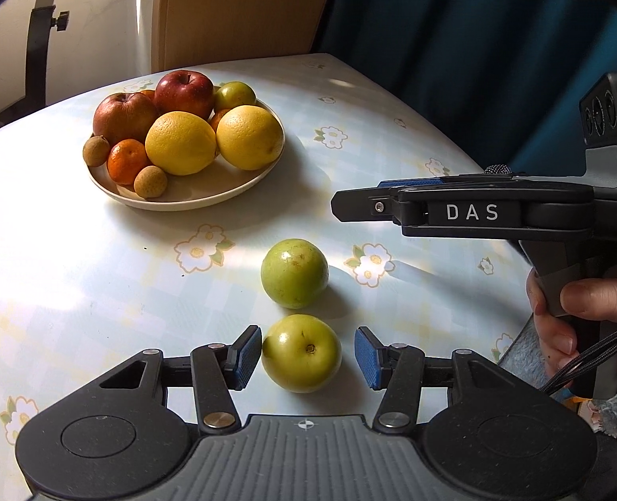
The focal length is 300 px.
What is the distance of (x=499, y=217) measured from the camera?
0.099 metres

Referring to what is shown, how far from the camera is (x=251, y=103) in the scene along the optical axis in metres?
0.261

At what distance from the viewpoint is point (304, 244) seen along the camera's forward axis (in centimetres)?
17.6

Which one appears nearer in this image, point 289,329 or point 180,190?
point 289,329

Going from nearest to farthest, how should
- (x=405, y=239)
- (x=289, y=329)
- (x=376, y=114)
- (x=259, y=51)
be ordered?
(x=289, y=329), (x=405, y=239), (x=376, y=114), (x=259, y=51)

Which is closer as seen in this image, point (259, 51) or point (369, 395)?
point (369, 395)

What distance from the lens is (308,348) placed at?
131 mm

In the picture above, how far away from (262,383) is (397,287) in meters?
0.123

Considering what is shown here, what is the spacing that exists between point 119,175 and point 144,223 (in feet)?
0.151

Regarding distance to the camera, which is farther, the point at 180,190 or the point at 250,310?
the point at 180,190

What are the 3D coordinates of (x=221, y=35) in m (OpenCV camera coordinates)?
(-0.146, -0.359, 0.377)

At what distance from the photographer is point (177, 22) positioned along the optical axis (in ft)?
1.034

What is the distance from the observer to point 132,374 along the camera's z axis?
0.073 m

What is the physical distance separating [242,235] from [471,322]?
20.0cm

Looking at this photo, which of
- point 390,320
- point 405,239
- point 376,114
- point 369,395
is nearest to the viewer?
point 369,395

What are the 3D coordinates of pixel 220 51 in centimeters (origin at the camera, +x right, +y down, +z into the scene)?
(-15.2, -34.1, 40.2)

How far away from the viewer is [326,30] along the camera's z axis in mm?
475

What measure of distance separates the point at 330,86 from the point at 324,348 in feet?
1.332

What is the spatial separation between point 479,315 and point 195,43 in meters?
0.537

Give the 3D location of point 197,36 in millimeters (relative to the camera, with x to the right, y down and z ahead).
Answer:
(-179, -346, 356)

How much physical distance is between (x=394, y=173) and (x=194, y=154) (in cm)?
20.6

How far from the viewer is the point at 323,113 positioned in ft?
1.125

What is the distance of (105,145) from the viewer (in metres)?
0.183
